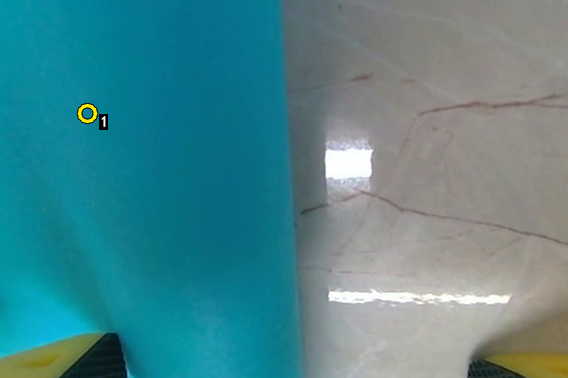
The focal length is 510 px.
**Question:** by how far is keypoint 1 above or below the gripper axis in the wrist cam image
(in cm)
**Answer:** Up 4.9 centimetres

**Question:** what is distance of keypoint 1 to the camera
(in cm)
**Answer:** 6.8 centimetres

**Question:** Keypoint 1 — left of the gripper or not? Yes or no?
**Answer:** Yes

